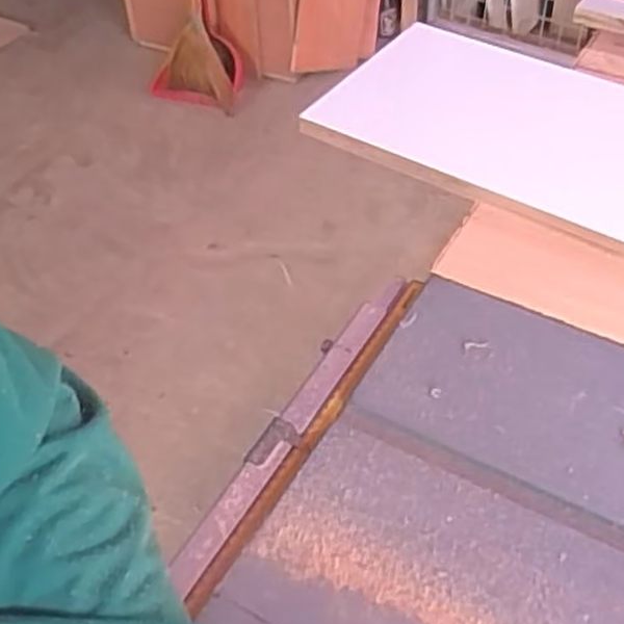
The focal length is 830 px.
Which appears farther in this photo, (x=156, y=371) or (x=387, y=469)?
(x=156, y=371)

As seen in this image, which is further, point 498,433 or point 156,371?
point 156,371

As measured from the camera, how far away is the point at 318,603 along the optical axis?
0.535 m

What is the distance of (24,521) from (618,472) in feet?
1.313

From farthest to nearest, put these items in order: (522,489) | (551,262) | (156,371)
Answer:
(156,371) > (551,262) > (522,489)

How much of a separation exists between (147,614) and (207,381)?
1.248 metres

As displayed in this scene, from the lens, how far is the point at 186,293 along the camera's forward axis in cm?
176.3

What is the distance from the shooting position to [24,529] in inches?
15.06

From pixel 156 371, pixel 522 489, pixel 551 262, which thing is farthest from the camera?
pixel 156 371

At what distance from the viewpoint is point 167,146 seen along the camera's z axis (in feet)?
6.971

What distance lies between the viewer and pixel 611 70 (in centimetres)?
93.8

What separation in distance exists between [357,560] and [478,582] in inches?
3.13

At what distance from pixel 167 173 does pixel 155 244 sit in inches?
9.14

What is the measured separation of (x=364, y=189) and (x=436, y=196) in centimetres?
17.6

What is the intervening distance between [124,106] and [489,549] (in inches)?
75.94

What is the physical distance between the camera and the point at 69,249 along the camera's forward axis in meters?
1.831

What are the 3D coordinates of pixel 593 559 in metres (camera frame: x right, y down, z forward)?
(0.186, 0.161, 0.544)

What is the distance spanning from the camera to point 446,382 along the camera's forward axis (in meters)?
0.644

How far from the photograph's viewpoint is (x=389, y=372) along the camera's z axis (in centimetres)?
65.1

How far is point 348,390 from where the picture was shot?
653mm

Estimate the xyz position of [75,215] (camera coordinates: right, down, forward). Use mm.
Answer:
(-537, -224, 1920)

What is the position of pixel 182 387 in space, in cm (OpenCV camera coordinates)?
(-24.4, 14.0, 161.8)
